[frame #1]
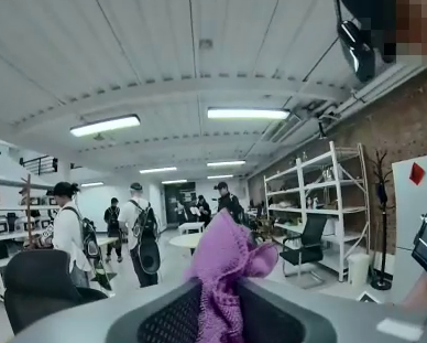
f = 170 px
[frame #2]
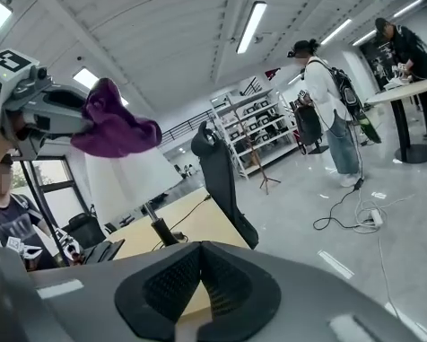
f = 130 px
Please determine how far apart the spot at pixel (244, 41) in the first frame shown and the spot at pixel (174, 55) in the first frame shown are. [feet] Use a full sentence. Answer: The distance separating the spot at pixel (244, 41) in the first frame shown and the spot at pixel (174, 55) in the first frame shown is roughly 2.6 feet.
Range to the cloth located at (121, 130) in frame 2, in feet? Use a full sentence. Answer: The cloth located at (121, 130) in frame 2 is at a depth of 0.5 feet.
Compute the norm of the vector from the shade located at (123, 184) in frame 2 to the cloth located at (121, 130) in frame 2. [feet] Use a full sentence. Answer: The straight-line distance between the shade located at (123, 184) in frame 2 and the cloth located at (121, 130) in frame 2 is 0.3 feet.
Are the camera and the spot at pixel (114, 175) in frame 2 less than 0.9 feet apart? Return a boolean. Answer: true
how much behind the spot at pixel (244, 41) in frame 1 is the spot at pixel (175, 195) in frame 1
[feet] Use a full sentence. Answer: The depth gap between the spot at pixel (244, 41) in frame 1 and the farther spot at pixel (175, 195) in frame 1 is 7.6 feet.
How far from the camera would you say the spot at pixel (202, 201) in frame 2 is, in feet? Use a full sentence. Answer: The spot at pixel (202, 201) in frame 2 is at a depth of 2.4 feet.
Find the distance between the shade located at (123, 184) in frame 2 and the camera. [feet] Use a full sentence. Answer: The z-distance from the camera to the shade located at (123, 184) in frame 2 is 0.6 feet.
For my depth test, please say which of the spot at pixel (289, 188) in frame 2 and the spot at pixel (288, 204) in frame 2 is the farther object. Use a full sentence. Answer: Of the spot at pixel (289, 188) in frame 2 and the spot at pixel (288, 204) in frame 2, the one with the larger depth is the spot at pixel (289, 188) in frame 2.
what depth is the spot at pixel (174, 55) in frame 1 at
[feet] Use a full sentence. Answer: The spot at pixel (174, 55) in frame 1 appears at a camera distance of 5.7 feet.
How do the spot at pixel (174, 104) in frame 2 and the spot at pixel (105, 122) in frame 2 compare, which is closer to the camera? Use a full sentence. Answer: The spot at pixel (174, 104) in frame 2 and the spot at pixel (105, 122) in frame 2 differ in depth, and the closer of them is the spot at pixel (105, 122) in frame 2.
